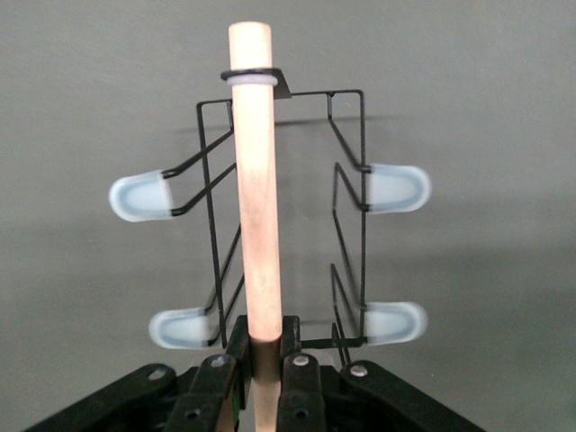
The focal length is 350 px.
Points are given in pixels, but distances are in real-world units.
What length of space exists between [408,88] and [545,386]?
1.393ft

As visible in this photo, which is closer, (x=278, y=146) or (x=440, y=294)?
(x=278, y=146)

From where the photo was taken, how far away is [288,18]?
34.0cm

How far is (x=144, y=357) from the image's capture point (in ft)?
1.439

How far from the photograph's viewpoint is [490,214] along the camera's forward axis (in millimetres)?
393

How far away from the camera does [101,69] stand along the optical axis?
0.351m

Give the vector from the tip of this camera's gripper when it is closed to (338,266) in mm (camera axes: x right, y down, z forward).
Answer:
(66, -7, 243)

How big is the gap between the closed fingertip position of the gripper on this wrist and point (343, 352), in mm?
246

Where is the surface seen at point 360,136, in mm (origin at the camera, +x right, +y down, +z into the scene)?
(74, -89, 370)

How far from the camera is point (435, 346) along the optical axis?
438 millimetres

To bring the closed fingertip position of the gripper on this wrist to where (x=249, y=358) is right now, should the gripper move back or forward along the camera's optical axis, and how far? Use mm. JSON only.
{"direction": "back", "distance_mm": 19}

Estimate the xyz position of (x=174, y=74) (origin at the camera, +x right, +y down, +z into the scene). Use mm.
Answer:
(-118, -148, 352)

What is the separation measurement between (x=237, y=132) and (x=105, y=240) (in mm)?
340

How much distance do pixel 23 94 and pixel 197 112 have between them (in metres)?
0.179

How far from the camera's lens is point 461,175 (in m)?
0.381

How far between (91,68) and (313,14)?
0.754ft

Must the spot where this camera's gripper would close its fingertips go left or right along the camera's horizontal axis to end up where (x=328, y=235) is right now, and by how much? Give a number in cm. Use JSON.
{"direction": "right", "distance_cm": 5.4}

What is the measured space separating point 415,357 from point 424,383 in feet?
0.140

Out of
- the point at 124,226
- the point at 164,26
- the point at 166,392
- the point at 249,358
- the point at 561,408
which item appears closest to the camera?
the point at 166,392

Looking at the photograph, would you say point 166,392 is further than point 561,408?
No

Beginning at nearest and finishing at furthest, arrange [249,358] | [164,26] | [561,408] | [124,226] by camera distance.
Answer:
[249,358]
[164,26]
[124,226]
[561,408]

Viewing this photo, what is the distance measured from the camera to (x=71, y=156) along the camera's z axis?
373 mm

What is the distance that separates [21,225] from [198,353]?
25.4 centimetres

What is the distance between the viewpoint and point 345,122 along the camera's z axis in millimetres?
366

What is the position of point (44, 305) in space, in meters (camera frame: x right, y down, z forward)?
(-0.299, 0.104, 0.419)

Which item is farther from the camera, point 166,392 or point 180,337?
point 180,337

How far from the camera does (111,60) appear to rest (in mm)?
349
